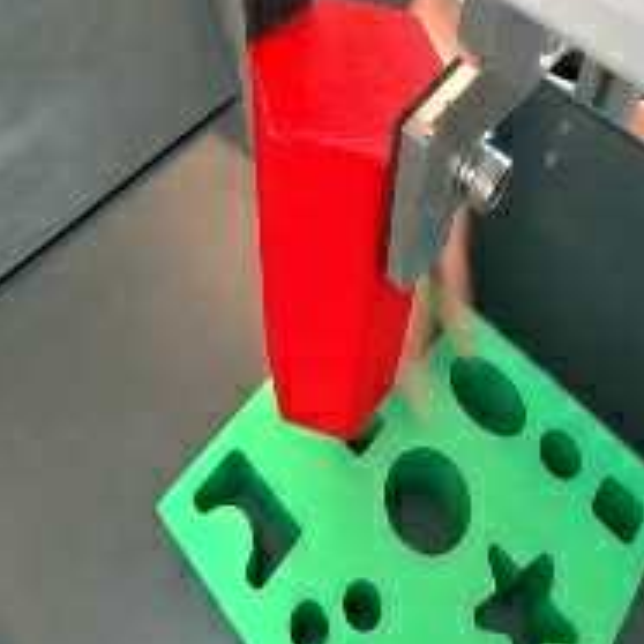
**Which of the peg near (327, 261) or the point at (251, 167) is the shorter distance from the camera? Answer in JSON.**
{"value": "peg near (327, 261)"}

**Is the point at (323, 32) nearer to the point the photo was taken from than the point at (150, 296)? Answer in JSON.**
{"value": true}

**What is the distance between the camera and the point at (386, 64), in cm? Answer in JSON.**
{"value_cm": 12.7}

